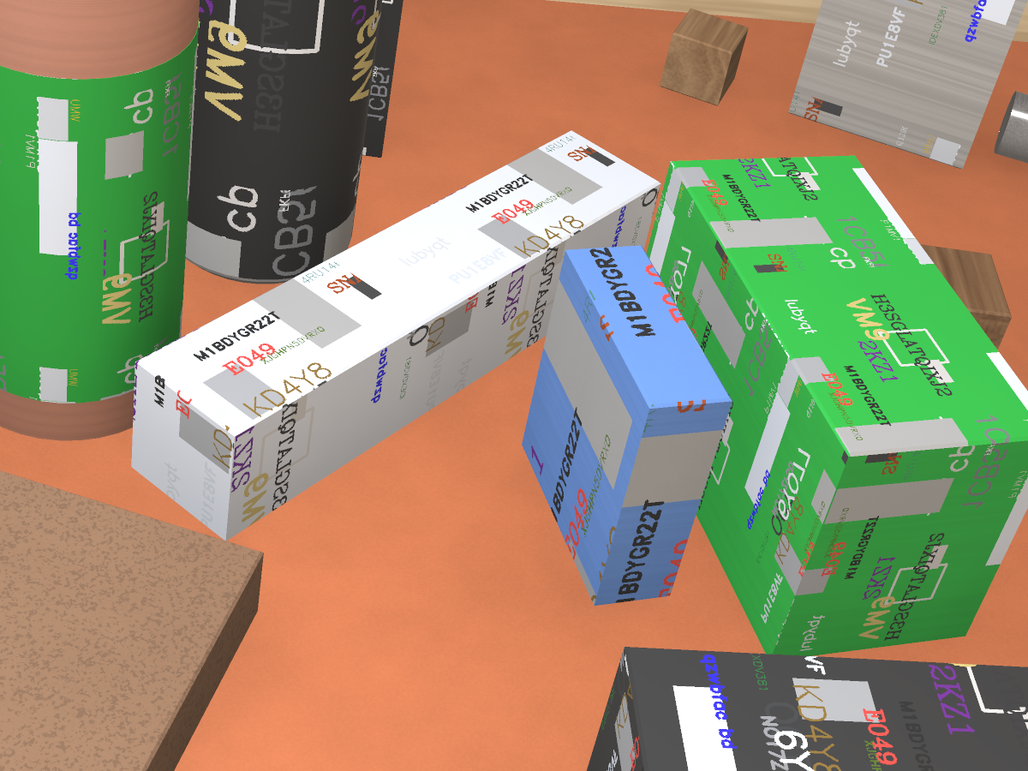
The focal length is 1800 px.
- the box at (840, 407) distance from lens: 47.4 cm
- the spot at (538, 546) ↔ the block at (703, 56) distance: 27.9 cm
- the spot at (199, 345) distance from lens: 51.1 cm
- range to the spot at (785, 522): 49.6 cm
